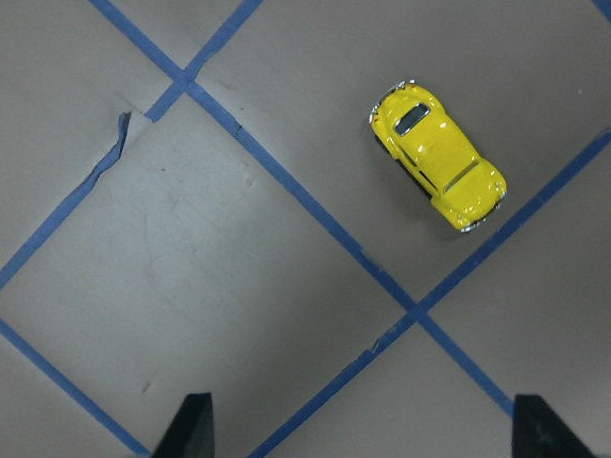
| the spot at pixel (362,403) camera range | 39 centimetres |
| the spot at pixel (543,288) z-depth | 37 centimetres |
| depth at the spot at pixel (605,95) | 34 centimetres |
| estimated depth of the spot at pixel (4,317) | 39 centimetres |
